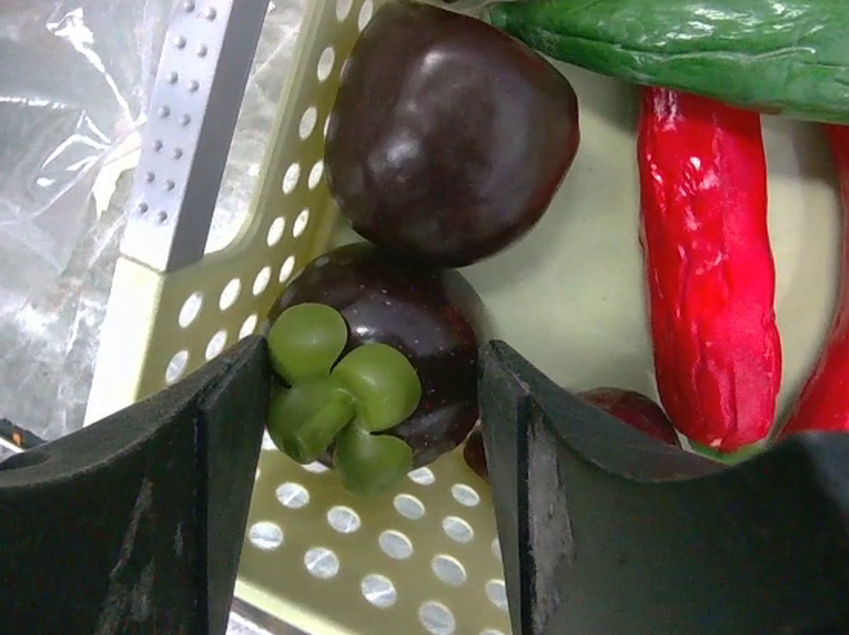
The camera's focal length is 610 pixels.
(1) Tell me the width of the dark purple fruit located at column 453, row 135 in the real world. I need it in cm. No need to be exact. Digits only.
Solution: 5
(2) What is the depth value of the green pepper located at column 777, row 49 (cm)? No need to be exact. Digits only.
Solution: 12
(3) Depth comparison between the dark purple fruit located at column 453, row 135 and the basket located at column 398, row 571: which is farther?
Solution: basket
